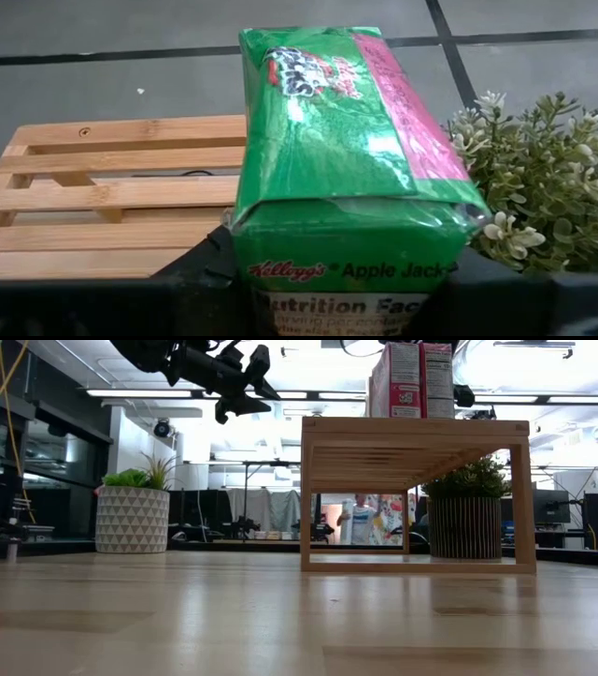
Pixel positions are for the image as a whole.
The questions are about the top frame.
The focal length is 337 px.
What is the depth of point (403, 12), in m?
1.952
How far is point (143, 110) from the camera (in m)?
1.661
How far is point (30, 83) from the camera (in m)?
1.838
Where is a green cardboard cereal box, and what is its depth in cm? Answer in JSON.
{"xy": [345, 143], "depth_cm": 6.1}
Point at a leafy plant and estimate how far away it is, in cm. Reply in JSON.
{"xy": [539, 183], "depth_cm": 14.7}
